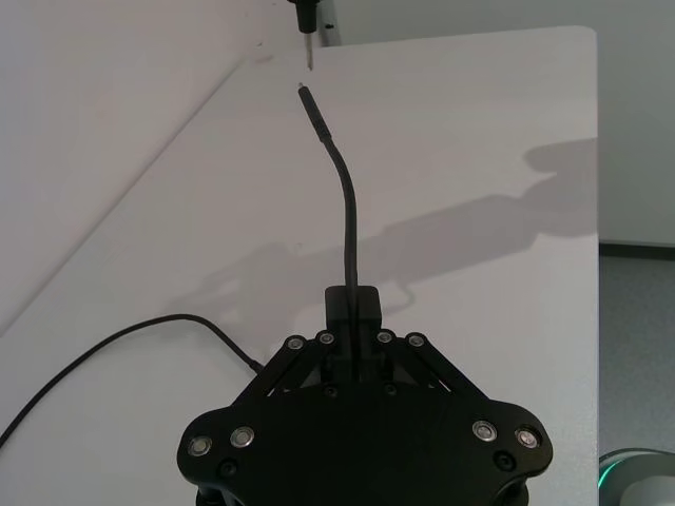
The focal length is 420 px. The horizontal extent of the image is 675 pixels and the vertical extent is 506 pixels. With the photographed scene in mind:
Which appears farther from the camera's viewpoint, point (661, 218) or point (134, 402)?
point (661, 218)

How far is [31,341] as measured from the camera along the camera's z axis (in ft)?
1.228

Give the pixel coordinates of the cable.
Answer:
(348, 211)

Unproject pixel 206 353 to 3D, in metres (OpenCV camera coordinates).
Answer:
(-0.100, 0.076, 0.319)

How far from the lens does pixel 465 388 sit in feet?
0.424

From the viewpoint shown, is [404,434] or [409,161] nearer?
[404,434]

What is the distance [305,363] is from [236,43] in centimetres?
75.6

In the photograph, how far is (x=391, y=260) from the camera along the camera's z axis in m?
0.341

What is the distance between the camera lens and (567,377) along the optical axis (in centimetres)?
26.0

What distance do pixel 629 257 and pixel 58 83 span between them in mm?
1428

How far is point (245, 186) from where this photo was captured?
47.1 cm

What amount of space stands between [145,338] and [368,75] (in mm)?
468

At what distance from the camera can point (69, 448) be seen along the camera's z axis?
0.290 meters

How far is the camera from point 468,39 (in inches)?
24.39

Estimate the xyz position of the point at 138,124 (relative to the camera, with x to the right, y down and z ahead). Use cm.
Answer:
(-26.4, -17.3, 54.9)

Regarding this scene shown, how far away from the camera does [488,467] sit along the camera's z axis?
93 mm

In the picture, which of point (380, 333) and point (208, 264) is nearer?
point (380, 333)

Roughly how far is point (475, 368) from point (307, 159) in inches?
12.06
